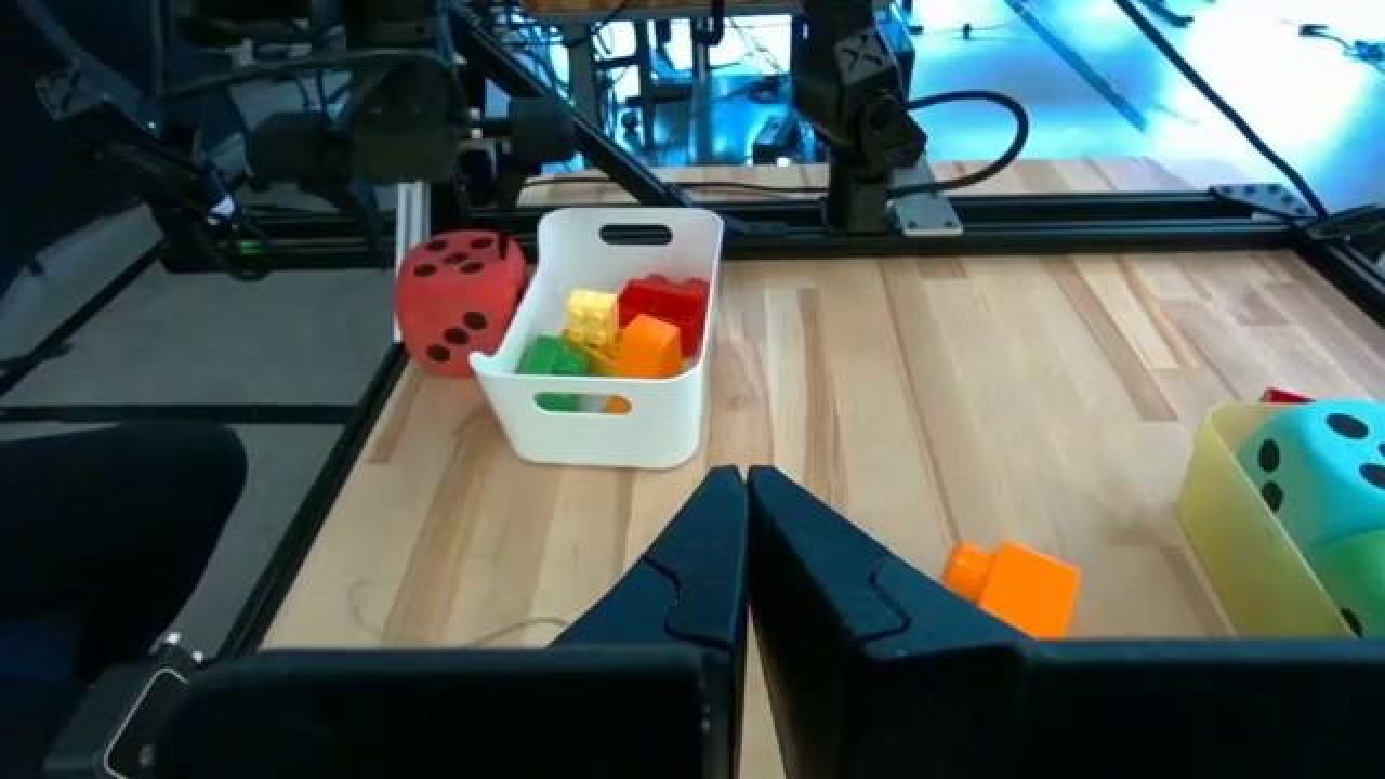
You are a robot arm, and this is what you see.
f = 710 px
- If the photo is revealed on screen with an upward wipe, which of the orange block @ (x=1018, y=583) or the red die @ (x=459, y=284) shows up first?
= the orange block
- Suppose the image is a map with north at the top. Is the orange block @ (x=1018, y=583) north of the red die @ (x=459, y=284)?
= no
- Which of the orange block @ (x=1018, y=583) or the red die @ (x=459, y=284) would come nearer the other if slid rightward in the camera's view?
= the red die
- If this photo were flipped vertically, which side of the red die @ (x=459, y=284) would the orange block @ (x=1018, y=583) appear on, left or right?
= right
